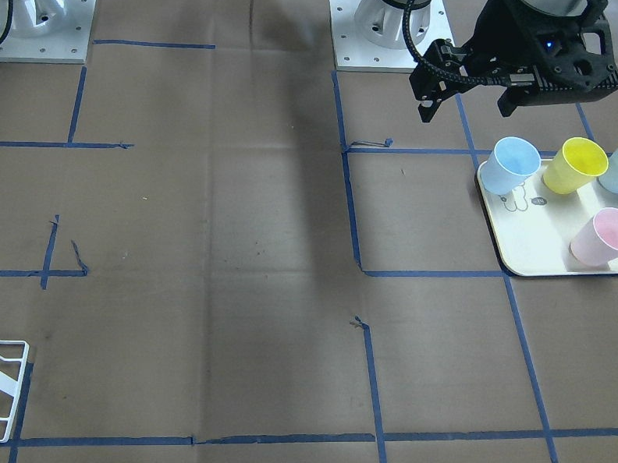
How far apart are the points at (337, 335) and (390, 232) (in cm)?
20.3
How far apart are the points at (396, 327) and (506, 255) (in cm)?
23.3
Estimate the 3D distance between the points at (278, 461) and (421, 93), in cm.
51.2
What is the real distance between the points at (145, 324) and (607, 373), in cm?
68.9
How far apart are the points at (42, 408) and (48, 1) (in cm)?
73.8
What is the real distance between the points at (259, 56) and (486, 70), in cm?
63.8
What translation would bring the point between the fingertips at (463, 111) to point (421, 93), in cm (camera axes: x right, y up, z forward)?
-6.5, 0.9, -6.2
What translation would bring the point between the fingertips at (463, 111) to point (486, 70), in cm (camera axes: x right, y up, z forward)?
-1.3, 2.6, -8.6
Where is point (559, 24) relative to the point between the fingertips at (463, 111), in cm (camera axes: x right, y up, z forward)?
1.0, 4.4, -16.6
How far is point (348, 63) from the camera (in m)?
1.076
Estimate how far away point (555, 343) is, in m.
0.828
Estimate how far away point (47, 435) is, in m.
0.727
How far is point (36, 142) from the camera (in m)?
0.956
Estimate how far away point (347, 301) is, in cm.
84.0
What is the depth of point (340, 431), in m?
0.748
